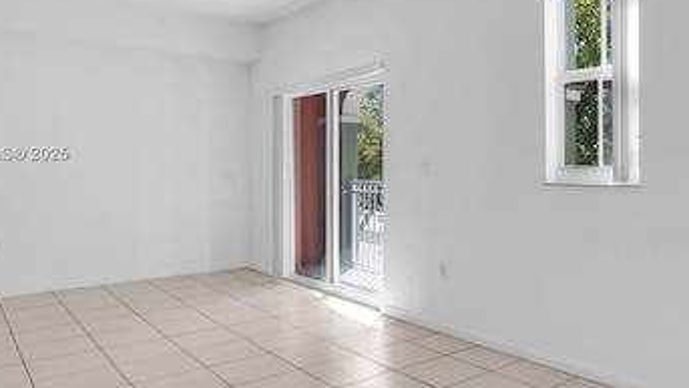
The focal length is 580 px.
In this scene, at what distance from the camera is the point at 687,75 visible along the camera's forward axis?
247 cm

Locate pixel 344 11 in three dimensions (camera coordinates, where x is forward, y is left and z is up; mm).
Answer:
(5063, -20, 1612)

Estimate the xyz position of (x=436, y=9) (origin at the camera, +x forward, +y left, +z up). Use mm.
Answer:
(4018, -670, 1330)

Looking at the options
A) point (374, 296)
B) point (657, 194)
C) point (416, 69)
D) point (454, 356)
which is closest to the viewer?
point (657, 194)

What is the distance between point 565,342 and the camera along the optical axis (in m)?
3.17

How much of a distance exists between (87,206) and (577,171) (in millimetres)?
4865

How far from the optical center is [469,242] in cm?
384

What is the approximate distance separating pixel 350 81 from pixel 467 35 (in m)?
1.59

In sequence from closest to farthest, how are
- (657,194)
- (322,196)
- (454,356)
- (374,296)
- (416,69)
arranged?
(657,194), (454,356), (416,69), (374,296), (322,196)

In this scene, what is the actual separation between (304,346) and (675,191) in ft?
8.26

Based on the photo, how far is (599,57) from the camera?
304 centimetres

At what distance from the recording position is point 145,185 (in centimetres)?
650

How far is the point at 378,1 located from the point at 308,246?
9.02 ft

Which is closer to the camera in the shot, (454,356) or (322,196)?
(454,356)

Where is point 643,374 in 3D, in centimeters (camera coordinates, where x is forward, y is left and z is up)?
(276, -152, -92)

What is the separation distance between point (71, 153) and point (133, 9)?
152 cm

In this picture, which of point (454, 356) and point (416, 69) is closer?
point (454, 356)

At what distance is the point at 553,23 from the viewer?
323 centimetres

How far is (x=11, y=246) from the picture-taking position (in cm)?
592

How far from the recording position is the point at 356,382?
10.7ft

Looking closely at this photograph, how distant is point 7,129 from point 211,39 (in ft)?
6.53

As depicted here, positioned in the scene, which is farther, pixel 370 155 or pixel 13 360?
pixel 370 155

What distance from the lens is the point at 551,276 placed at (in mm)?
3241
